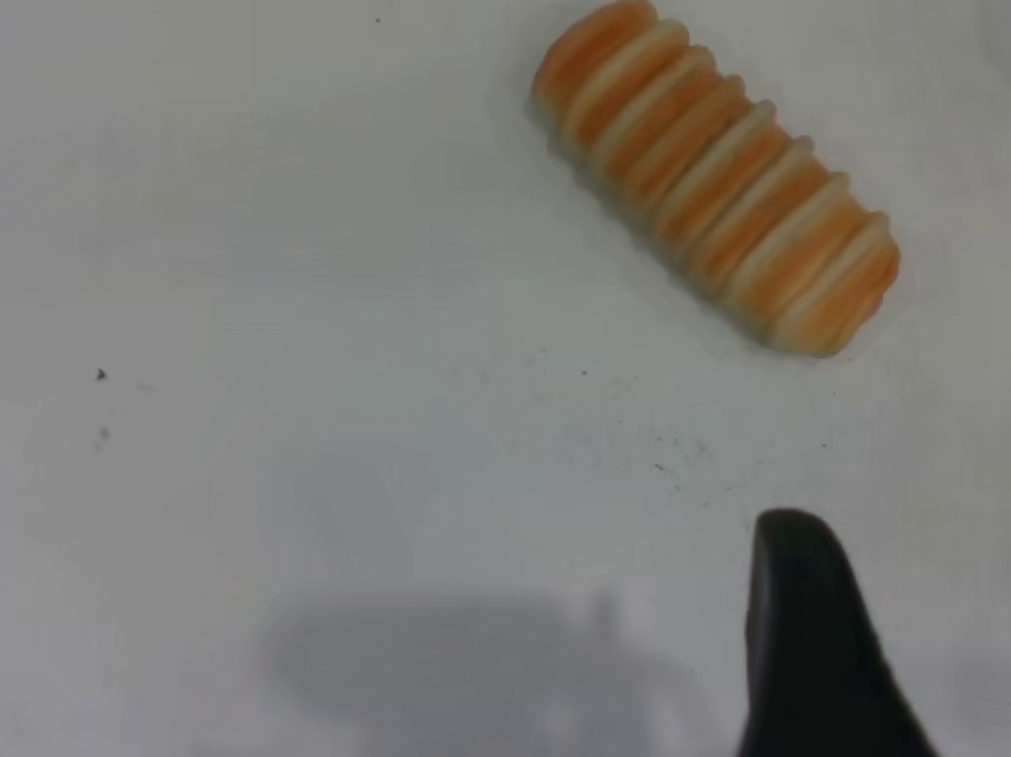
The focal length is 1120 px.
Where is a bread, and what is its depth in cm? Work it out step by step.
Pixel: (763, 227)
Endpoints: (565, 34), (865, 318)
Size in the image = √((865 − 565)² + (318 − 34)²) = 413 px
Actual size ≈ 13.0 cm
Depth = focal length × actual size / size in the image = 1120 × 13.0 / 413 = 35.3 cm
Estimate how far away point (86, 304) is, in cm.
35.5
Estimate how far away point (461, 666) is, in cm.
32.9
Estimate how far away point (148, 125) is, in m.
0.377
